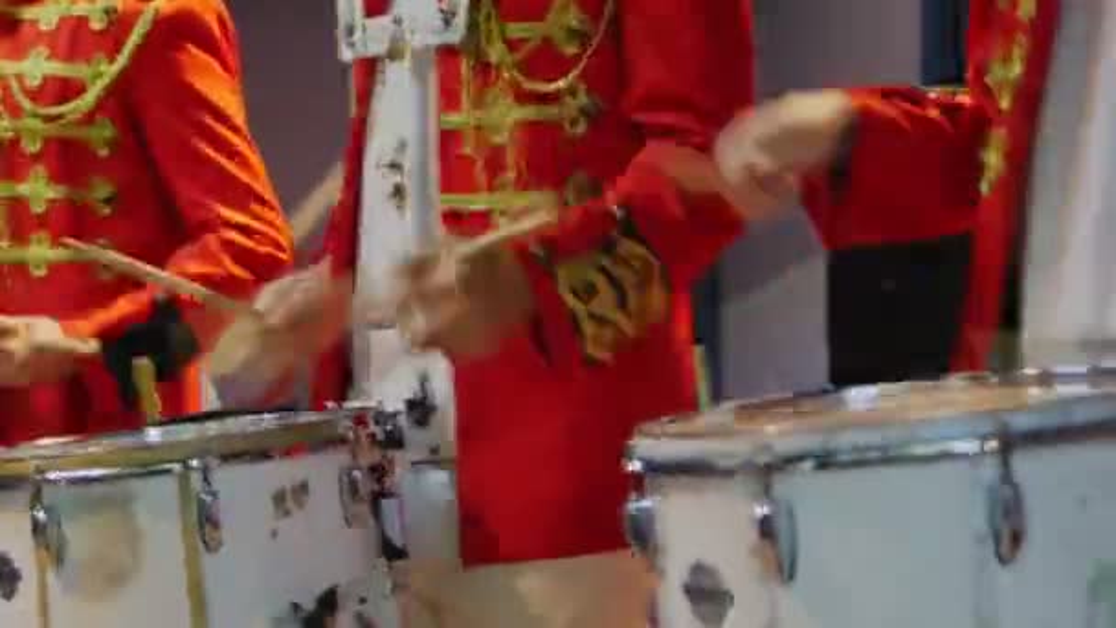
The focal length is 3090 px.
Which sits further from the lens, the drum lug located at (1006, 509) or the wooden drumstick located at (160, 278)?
wooden drumstick
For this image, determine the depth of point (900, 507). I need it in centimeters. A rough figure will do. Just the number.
212
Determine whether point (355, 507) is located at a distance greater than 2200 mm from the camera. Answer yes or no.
Yes.
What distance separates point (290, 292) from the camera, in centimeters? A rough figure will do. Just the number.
285
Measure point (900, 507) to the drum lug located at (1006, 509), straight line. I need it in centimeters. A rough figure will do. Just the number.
7
